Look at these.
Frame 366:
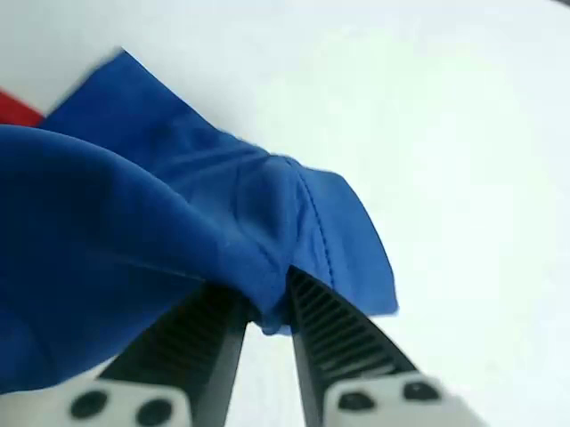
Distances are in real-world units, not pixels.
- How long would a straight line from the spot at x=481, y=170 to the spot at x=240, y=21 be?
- 19.5cm
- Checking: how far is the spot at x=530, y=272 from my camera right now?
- 29.5cm
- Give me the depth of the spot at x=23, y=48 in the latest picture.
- 23.9cm
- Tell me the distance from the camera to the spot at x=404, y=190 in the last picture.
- 27.9cm
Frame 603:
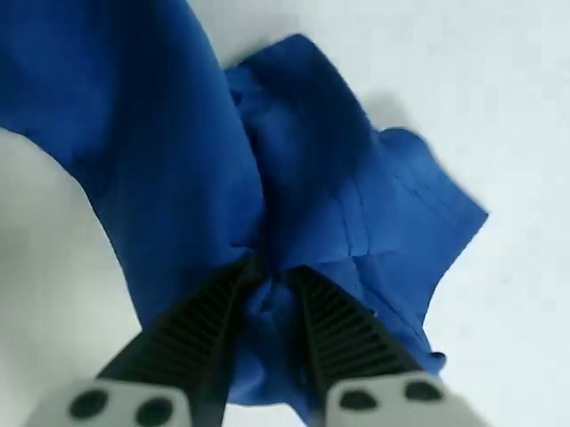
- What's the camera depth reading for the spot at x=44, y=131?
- 17.2cm
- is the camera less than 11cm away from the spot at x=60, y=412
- yes
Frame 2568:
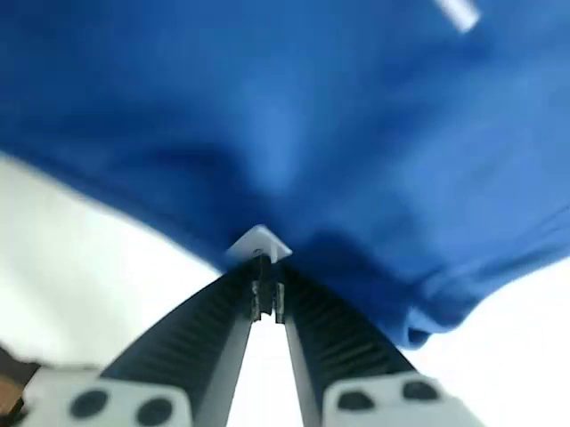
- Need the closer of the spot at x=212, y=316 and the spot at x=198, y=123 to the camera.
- the spot at x=212, y=316
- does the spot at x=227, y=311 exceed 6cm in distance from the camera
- yes
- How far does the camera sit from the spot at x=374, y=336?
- 9.7cm
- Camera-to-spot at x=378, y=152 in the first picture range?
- 27.6cm
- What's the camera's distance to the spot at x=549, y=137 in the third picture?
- 11.9cm
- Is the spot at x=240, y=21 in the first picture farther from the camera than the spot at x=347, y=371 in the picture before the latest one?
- yes
